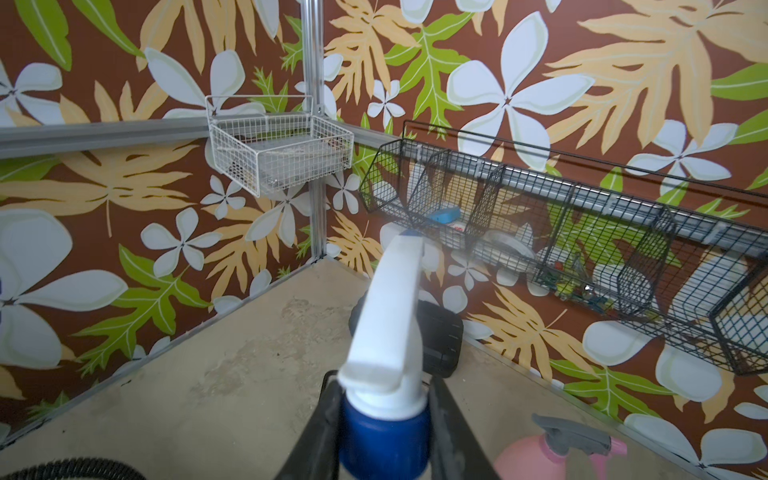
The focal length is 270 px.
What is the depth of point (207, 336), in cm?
60.6
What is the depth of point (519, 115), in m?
0.46
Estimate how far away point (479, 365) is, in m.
0.61
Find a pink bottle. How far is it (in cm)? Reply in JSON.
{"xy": [532, 459], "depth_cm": 36.2}
